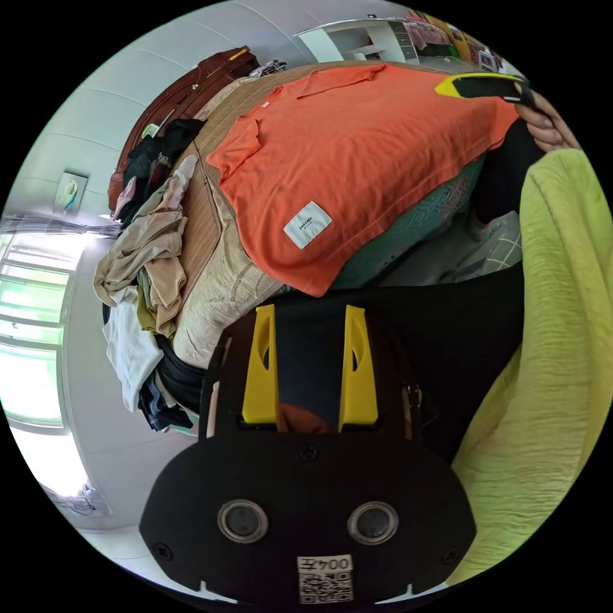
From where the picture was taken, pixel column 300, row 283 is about 12.0 inches away.
